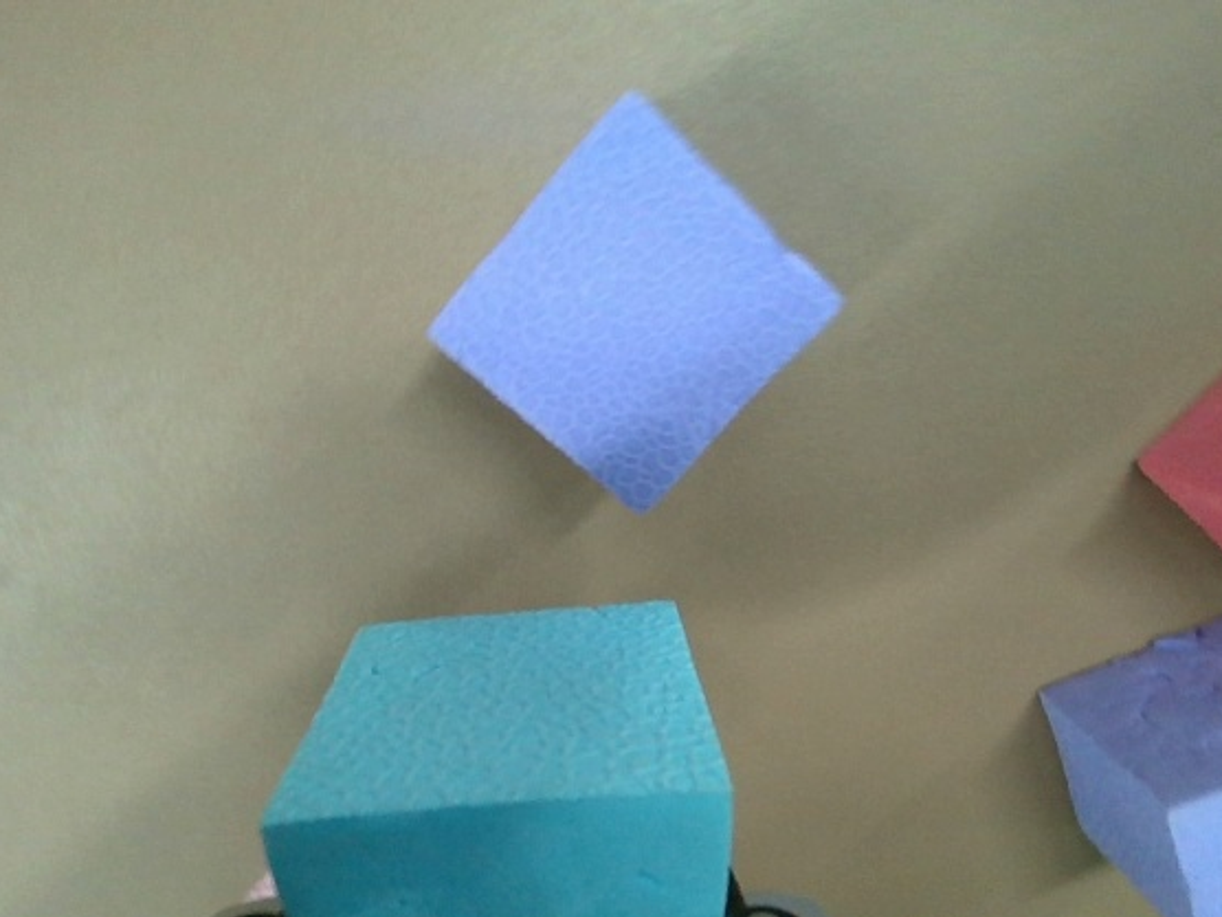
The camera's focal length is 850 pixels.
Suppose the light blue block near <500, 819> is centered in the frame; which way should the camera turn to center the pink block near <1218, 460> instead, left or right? right
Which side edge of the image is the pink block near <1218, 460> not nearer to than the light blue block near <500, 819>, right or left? left
